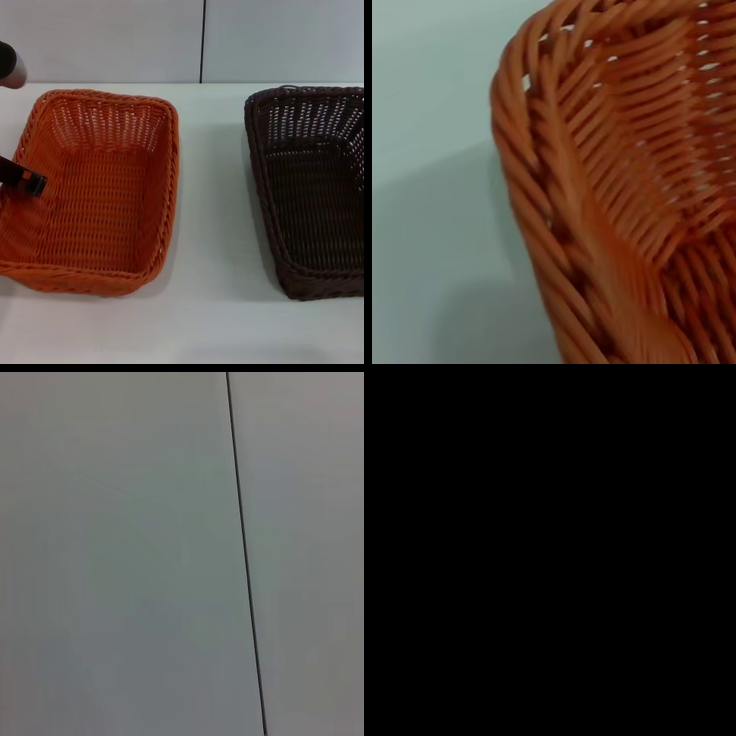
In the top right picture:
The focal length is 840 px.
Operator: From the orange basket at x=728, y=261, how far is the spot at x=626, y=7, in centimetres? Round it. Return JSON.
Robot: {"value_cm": 10}
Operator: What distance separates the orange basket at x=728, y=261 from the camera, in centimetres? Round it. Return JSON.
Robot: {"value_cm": 28}
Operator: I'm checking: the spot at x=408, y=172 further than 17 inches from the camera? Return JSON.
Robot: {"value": false}
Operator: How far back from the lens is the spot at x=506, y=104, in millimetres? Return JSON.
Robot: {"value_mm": 200}
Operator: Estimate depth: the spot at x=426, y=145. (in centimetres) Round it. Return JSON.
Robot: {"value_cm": 32}
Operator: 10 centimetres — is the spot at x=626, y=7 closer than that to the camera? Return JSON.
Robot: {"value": false}
